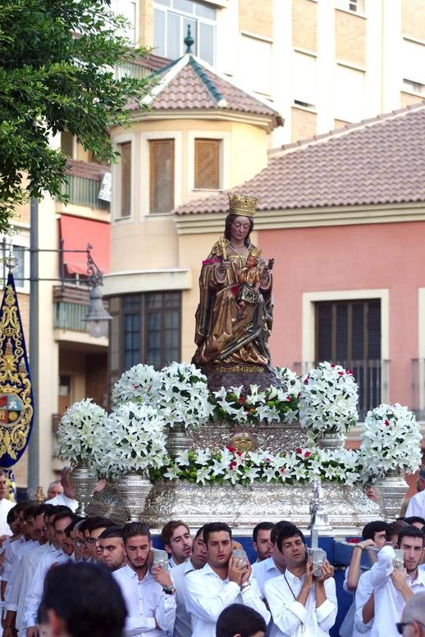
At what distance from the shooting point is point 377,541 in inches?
498

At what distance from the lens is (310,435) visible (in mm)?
15686

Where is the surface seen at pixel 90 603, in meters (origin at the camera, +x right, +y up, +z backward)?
(-0.37, -0.86, -5.94)

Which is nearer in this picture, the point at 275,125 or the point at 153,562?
the point at 153,562

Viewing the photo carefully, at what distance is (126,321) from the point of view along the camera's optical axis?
34681mm

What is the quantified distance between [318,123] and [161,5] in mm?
5071

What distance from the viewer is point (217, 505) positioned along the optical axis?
15.0 metres

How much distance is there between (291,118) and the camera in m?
46.1

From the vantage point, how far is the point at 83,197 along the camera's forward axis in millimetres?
42588

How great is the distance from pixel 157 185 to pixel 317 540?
2179 centimetres

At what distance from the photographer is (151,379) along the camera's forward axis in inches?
604

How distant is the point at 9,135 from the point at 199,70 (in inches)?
827

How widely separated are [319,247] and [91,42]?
17.5m

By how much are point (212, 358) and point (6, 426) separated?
4.72 meters

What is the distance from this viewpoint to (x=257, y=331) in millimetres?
15887

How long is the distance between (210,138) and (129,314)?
342cm

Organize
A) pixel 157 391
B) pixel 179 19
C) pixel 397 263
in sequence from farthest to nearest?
pixel 179 19 > pixel 397 263 > pixel 157 391

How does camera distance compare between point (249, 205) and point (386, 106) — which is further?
point (386, 106)

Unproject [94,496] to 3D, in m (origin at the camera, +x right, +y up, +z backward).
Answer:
(-0.96, -1.45, -16.04)

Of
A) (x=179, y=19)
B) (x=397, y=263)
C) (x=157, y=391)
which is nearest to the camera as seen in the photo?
(x=157, y=391)

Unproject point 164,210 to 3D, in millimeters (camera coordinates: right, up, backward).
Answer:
(-844, 1905, -34668)

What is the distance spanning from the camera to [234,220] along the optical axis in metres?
16.0

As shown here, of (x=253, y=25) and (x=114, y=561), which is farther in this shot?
(x=253, y=25)
